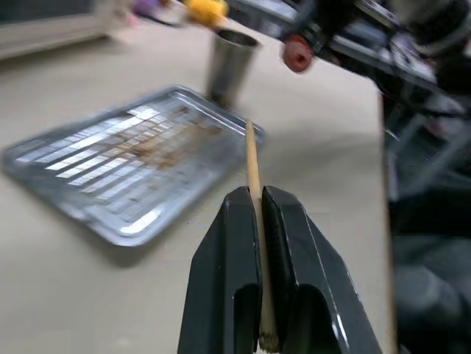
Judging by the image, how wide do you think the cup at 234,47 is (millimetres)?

Something like 47 millimetres.

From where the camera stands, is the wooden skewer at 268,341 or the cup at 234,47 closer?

I'd say the wooden skewer.

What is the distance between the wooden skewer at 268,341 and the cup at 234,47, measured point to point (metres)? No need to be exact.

Approximately 0.33 metres.

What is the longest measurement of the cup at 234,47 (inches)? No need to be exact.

It comes to about 4 inches.

